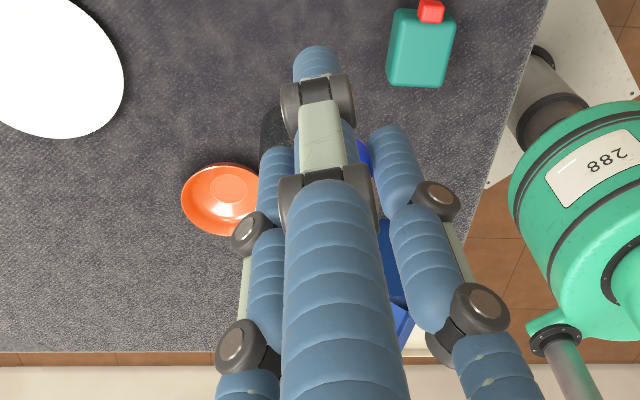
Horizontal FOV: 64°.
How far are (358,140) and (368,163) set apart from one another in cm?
1.1

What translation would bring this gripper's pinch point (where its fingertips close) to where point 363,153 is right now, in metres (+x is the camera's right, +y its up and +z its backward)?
(0.011, -0.003, 0.000)

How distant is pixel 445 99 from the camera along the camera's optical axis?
3.009 ft

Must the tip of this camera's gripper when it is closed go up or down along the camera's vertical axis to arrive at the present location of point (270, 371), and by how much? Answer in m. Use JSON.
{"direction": "down", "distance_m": 0.061}

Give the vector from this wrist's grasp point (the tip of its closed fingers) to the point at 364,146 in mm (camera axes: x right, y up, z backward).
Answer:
(12, 0, -4)

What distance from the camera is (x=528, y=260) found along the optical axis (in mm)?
2248

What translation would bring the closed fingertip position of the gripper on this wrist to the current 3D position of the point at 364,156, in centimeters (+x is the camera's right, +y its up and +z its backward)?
(1.1, -0.4, 0.1)

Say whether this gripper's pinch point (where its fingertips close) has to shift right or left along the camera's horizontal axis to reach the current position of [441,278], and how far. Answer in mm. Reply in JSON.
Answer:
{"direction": "right", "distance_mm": 26}

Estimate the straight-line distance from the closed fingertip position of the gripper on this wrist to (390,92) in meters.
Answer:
0.756

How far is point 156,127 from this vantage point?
0.918m

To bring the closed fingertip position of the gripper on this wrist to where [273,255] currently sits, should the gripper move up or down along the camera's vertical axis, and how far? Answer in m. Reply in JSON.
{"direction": "down", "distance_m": 0.034}

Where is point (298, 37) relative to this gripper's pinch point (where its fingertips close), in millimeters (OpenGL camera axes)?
(-38, 243, -656)

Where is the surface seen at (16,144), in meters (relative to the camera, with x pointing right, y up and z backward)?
(-0.542, 0.099, -0.923)

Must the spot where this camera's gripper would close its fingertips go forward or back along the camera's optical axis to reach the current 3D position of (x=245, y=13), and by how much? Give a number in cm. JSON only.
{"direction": "forward", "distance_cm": 62.7}

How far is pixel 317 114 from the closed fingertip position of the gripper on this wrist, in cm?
5.3

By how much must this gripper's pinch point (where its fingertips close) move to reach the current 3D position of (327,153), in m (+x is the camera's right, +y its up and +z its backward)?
(-0.002, -0.009, 0.067)

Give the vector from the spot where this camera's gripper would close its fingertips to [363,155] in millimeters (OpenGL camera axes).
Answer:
(11, -3, 1)

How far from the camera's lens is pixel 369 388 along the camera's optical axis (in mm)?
56
